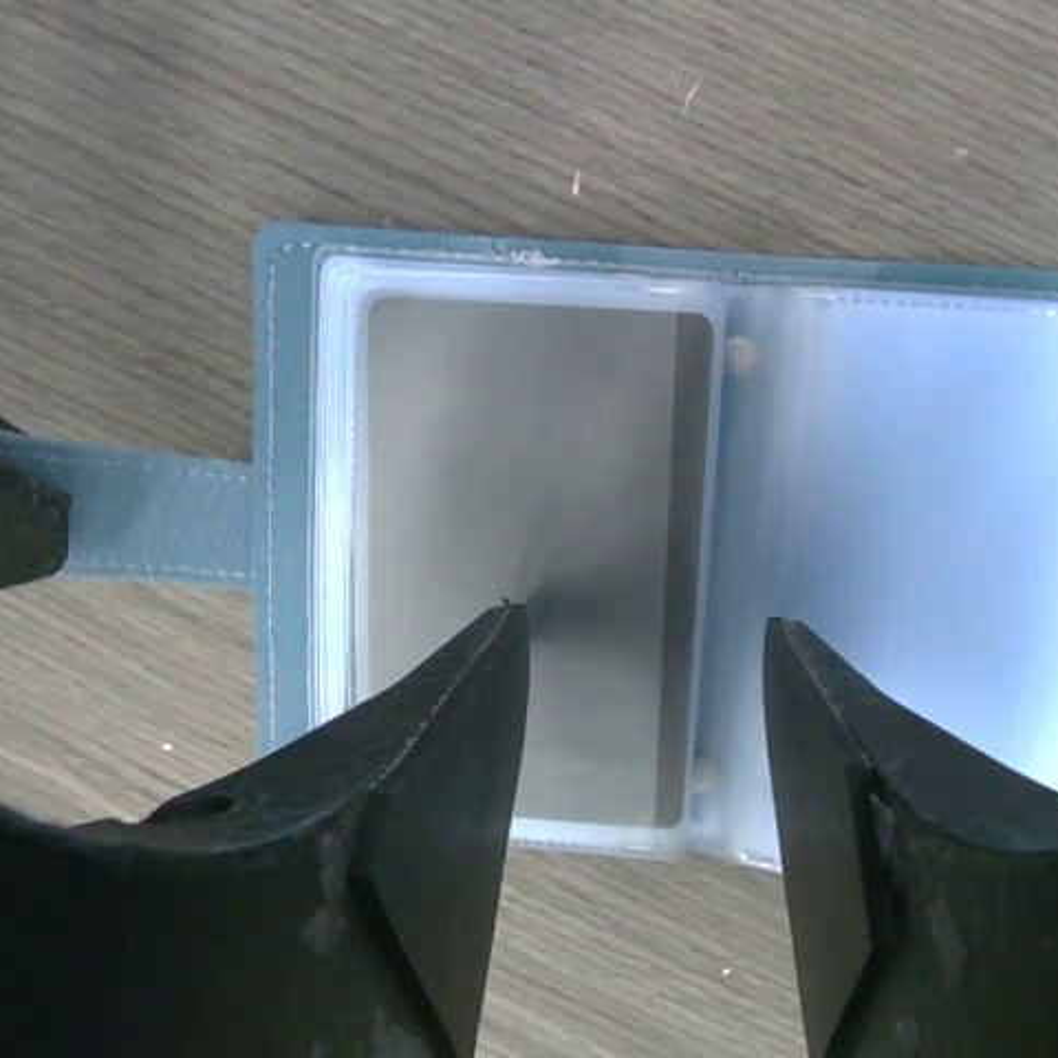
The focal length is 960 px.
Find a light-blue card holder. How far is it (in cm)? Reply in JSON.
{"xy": [679, 441], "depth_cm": 15.3}
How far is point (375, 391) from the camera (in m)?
0.155
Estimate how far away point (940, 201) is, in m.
0.150
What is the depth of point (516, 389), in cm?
15.3
